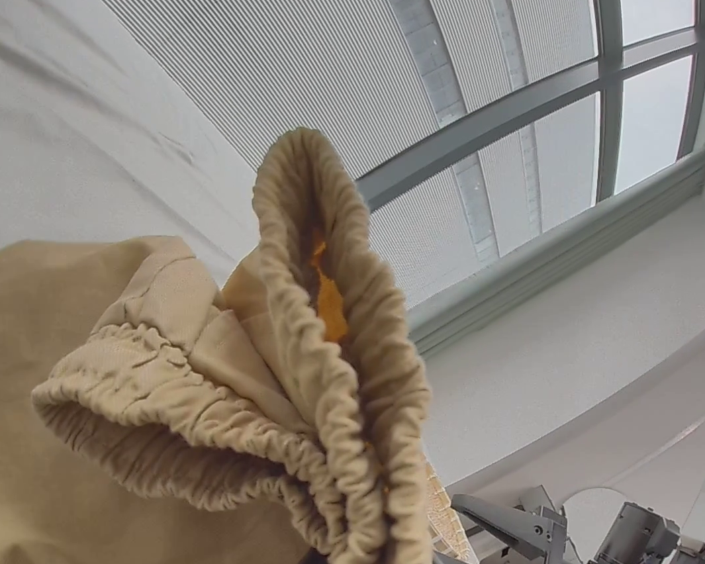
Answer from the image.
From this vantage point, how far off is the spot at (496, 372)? The spot at (496, 372) has a depth from the camera of 185 centimetres.
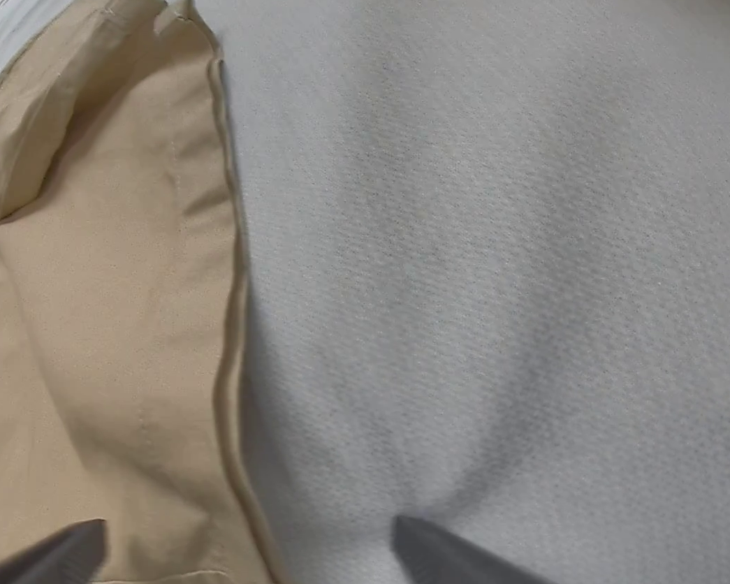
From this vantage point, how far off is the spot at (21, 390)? The spot at (21, 390) has a depth from the camera of 11 centimetres.
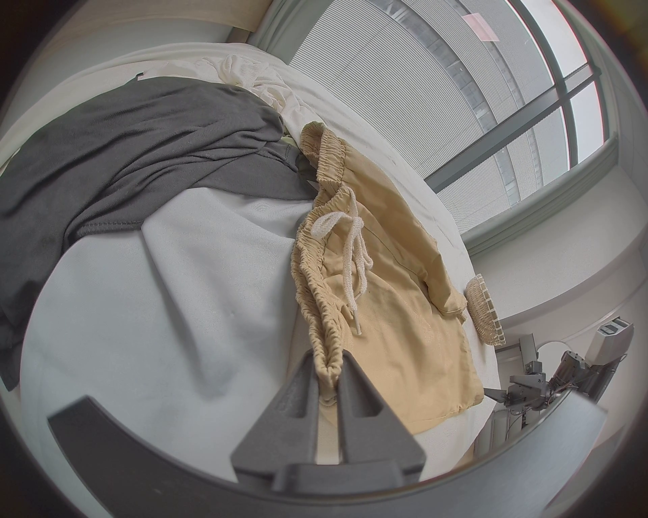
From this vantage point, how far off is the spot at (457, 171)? The spot at (457, 171) has a depth from the camera of 103 centimetres.
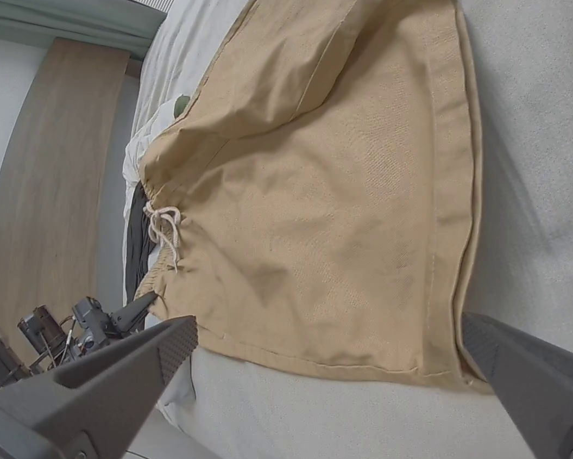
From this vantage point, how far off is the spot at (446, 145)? The spot at (446, 145) has a depth from the camera of 12 centimetres.
